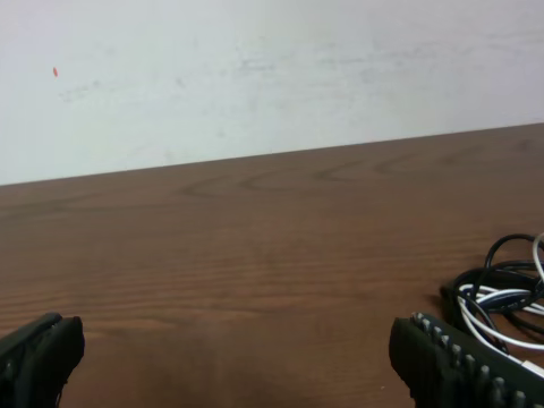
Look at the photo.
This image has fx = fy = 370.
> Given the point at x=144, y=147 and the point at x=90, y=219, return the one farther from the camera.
The point at x=144, y=147
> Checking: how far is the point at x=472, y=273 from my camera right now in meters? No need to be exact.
0.33 m
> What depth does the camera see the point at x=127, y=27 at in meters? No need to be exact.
0.50 m
